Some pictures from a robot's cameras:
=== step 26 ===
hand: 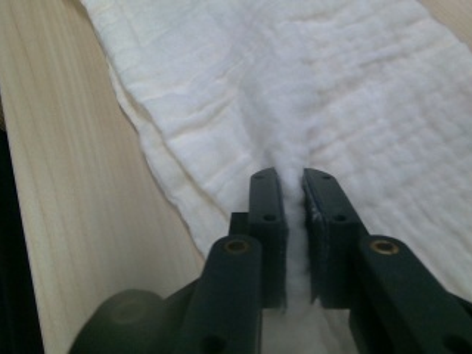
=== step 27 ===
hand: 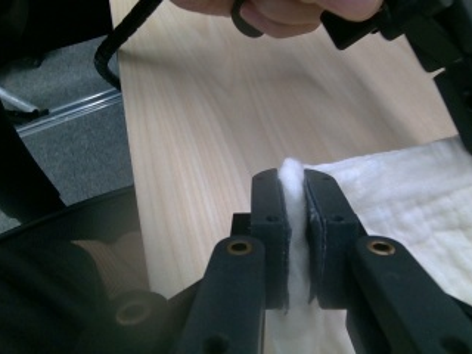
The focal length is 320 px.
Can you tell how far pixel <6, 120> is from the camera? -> about 32.5 cm
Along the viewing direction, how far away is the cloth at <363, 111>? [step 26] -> about 12.5 cm
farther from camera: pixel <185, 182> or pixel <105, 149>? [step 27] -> pixel <105, 149>
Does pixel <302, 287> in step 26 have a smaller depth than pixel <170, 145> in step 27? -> yes
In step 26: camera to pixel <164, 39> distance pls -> about 15.6 cm
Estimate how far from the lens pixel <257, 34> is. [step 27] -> about 19.0 cm
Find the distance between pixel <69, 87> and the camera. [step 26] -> about 15.3 cm
